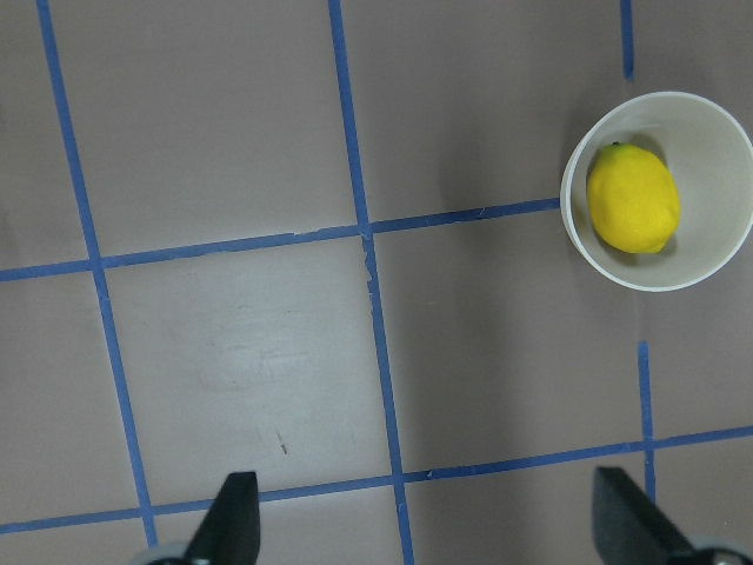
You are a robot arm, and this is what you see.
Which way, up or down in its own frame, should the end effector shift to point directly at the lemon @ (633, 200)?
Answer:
Up.
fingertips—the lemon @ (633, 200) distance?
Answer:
13.6 inches.
